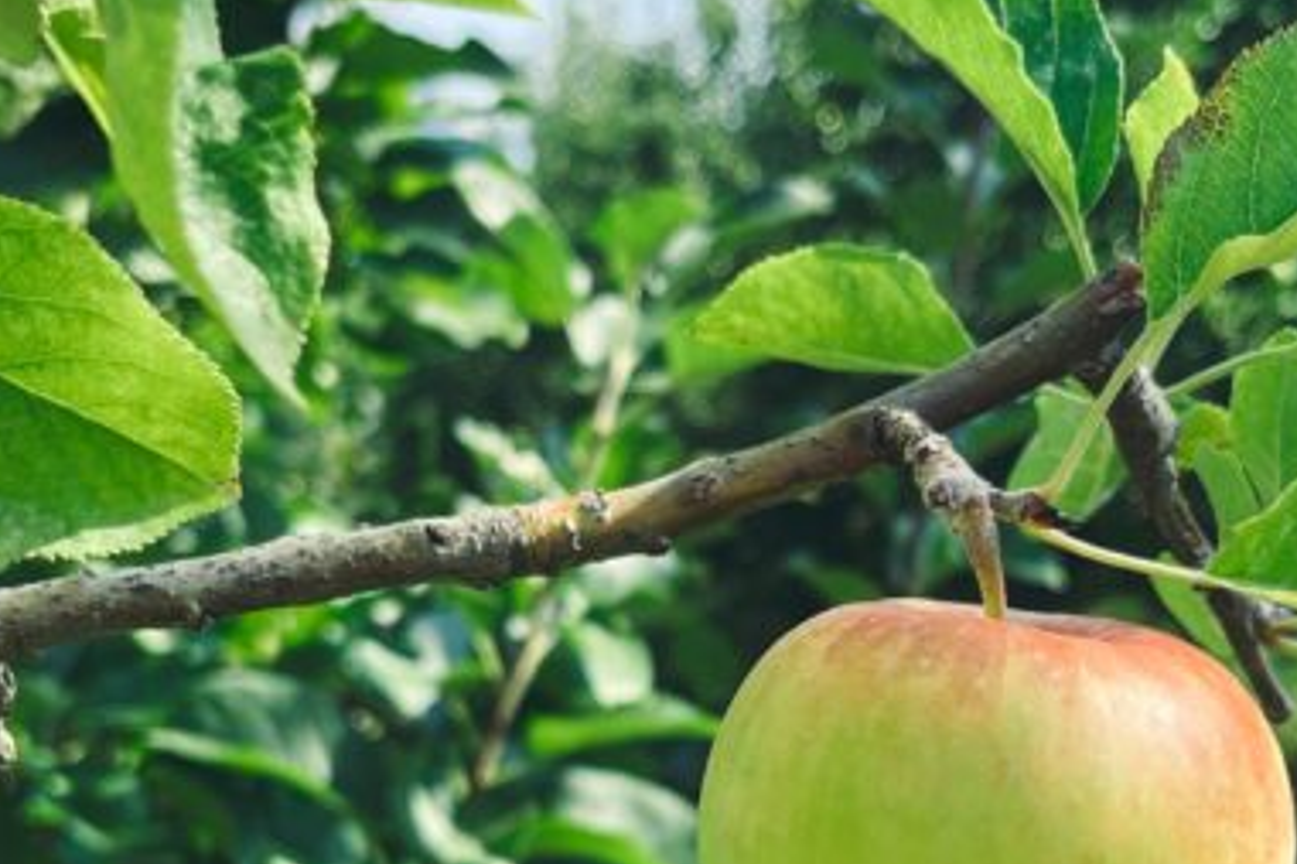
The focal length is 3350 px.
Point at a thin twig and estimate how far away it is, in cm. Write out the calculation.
Location: (1186, 524)
Edge pixels: (1100, 363), (1285, 718)
Size in the image = sqrt((1285 - 1100)**2 + (718 - 363)**2) = 400 px
Physical size ~ 5.1 cm
Distance = focal length * physical size / size in the image = 3350 * 5.1 / 400 = 42.7 cm
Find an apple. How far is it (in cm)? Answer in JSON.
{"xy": [994, 855], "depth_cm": 43.9}
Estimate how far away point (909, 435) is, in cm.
39.8
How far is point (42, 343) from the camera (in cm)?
35.7
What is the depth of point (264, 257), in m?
0.321
